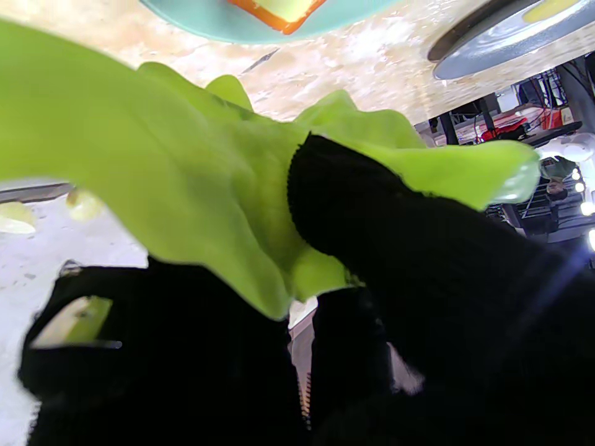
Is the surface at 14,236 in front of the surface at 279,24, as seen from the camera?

No.

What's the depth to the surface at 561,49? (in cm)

About 57.9 cm.

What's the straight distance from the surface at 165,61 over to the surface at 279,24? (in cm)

About 8.8 cm.

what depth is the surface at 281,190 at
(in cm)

About 10.5 cm.

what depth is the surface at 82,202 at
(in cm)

About 38.3 cm.

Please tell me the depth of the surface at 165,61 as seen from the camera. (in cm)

About 22.0 cm.

